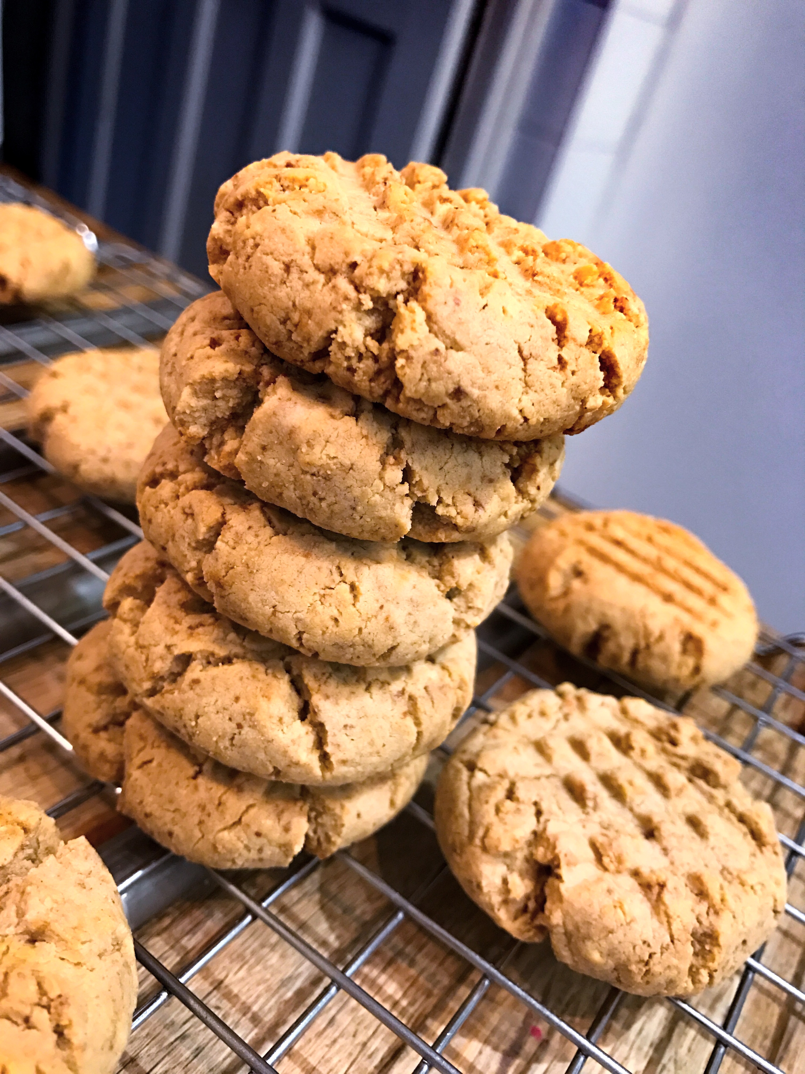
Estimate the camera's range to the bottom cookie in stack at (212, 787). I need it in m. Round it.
Approx. 0.18m
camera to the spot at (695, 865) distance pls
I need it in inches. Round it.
Approx. 7in
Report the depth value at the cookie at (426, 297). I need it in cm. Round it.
Approx. 14cm
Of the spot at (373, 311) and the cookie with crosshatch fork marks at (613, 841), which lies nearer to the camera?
The spot at (373, 311)
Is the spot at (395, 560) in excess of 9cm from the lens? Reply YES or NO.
YES
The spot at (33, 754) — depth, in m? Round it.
Approx. 0.19m
